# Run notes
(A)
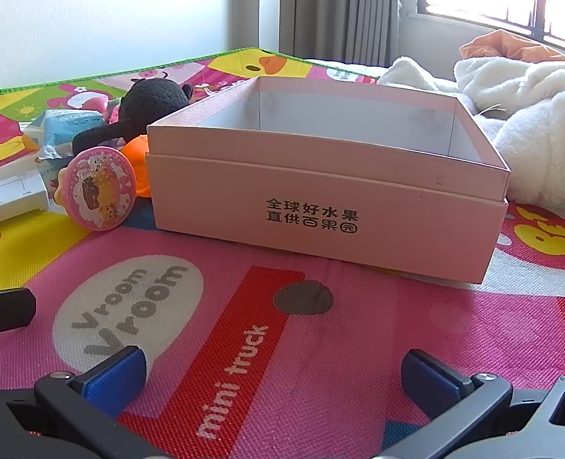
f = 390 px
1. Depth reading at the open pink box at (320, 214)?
7.9 inches.
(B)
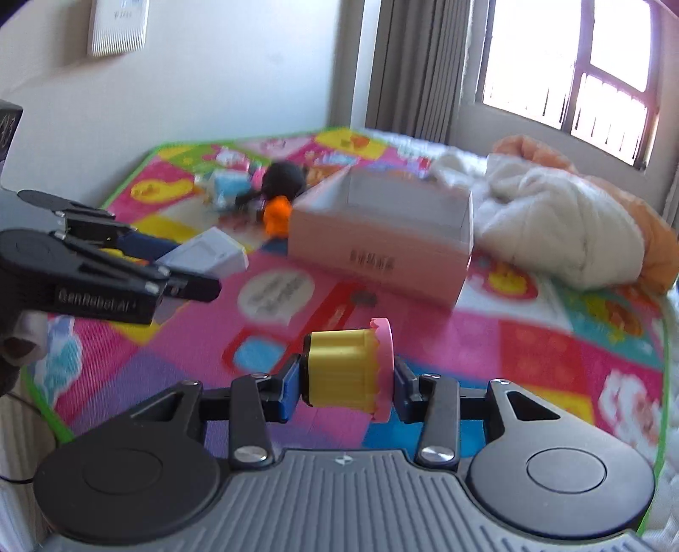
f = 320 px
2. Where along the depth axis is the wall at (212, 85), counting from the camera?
26.7 inches.
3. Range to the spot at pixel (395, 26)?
60.5 inches.
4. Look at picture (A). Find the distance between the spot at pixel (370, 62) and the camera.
72.1 inches.
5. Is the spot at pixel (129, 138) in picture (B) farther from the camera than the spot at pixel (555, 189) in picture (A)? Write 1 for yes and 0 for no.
1
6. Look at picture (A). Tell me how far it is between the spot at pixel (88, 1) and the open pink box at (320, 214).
30.9 inches.
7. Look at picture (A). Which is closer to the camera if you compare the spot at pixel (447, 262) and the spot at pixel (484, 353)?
The spot at pixel (484, 353).
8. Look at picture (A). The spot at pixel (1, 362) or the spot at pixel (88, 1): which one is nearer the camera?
The spot at pixel (1, 362).
